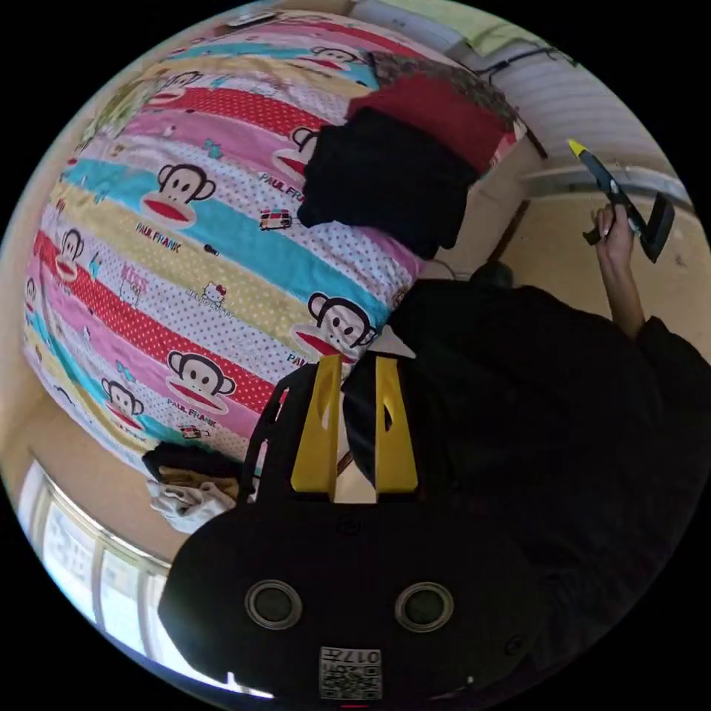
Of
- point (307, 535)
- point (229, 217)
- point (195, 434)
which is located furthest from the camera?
point (195, 434)

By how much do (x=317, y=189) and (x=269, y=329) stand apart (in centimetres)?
28.9

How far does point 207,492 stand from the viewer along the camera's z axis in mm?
412

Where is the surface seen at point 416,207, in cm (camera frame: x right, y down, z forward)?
(9.9, -26.7, 29.3)

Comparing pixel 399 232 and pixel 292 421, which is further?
pixel 399 232

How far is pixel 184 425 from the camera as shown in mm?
467

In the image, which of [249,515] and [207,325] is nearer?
[249,515]

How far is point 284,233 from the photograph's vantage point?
0.338m

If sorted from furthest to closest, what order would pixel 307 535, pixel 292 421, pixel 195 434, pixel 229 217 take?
pixel 195 434
pixel 229 217
pixel 292 421
pixel 307 535

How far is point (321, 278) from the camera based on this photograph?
0.399 metres

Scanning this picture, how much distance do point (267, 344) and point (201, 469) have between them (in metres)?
0.420

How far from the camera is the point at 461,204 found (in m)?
0.290

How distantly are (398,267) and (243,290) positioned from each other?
32.7 cm

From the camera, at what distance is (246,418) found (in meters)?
0.502

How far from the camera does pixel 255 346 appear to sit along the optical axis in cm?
42.7

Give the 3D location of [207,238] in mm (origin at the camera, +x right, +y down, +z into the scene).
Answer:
(-305, -250, 309)

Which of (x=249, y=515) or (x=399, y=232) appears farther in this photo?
(x=399, y=232)

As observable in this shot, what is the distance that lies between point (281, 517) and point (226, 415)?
1.855 ft

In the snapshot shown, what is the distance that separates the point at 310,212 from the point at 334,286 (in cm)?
15.4

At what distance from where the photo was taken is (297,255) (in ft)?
1.201

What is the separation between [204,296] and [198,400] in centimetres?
28.2

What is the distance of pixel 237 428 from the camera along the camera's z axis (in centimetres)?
51.0

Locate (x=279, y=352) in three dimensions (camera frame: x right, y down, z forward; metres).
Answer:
(-0.176, -0.023, 0.444)
